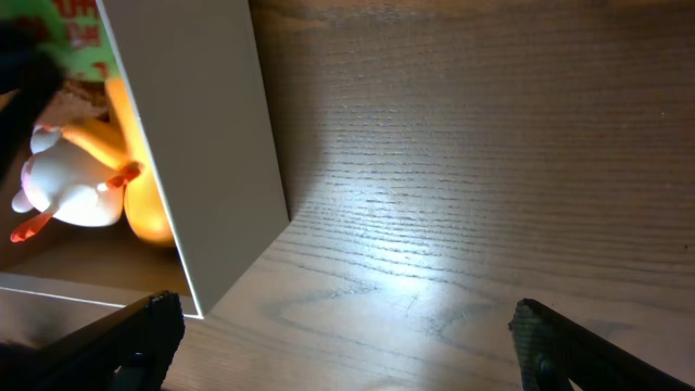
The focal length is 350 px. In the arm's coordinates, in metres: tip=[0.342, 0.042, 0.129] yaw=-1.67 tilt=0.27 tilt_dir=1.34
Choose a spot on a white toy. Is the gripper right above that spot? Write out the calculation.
White toy: pixel (71, 185)
Going straight down, the gripper lands at: (404, 166)
Error right in the picture ≈ -0.176 m
Error up in the picture ≈ -0.001 m
Picture right, in the arm's axes = (cos(yaw), sin(yaw)) = (cos(-1.67), sin(-1.67)) = (-0.099, -0.995)
Picture up, in the arm's axes = (-sin(yaw), cos(yaw)) = (0.995, -0.099)
Move = error right · picture right + error up · picture up = -0.176 · (-0.099, -0.995) + (-0.001) · (0.995, -0.099) = (0.016, 0.175) m
Target = tip + move = (0.342, 0.042) + (0.016, 0.175) = (0.358, 0.217) m
Length of the move = √(0.016² + 0.175²) = 0.176 m
Lined up (within 0.02 m)? 0.176 ≥ 0.02, so no
